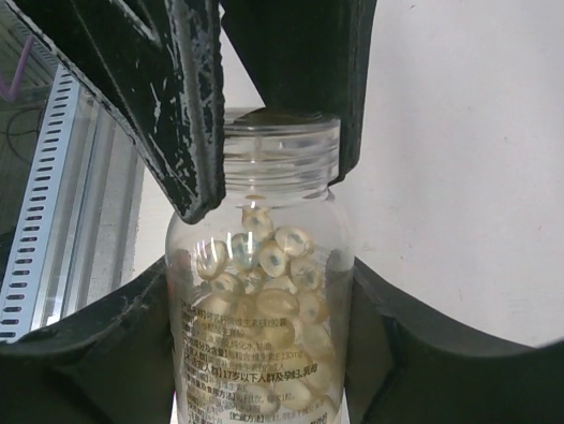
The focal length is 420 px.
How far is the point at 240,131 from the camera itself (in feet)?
0.297

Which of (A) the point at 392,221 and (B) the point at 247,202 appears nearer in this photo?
(B) the point at 247,202

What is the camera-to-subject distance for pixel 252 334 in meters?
0.097

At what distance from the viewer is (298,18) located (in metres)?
0.112

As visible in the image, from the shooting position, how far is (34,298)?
361 mm

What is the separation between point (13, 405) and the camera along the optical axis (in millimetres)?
49

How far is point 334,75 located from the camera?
10.9cm

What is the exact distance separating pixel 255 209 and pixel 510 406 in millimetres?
61

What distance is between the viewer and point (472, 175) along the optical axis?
0.356m

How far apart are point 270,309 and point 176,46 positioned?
0.194 ft

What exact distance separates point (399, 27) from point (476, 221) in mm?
217

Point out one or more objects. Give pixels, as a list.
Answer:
- clear pill bottle (260, 303)

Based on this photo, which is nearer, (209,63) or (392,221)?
(209,63)

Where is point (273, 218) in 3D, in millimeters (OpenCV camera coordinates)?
(-2, 1, 95)

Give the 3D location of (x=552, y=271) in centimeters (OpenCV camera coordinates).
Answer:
(20.4, 4.4, 32.0)

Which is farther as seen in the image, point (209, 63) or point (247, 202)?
point (247, 202)

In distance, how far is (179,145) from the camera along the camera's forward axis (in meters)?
0.081

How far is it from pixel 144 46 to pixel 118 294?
5.7cm
